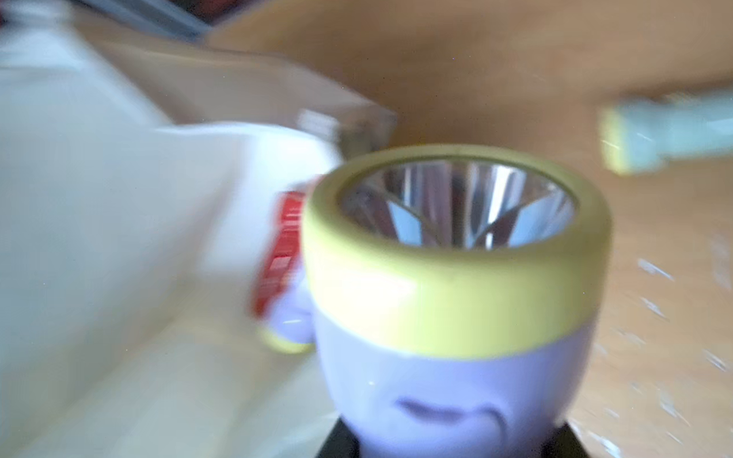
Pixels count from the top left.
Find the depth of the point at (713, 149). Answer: 0.201 m
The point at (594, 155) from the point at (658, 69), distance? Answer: 0.075 m
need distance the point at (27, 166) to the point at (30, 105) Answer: 0.031 m
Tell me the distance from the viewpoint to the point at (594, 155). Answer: 0.270 m
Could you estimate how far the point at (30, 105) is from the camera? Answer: 0.230 m
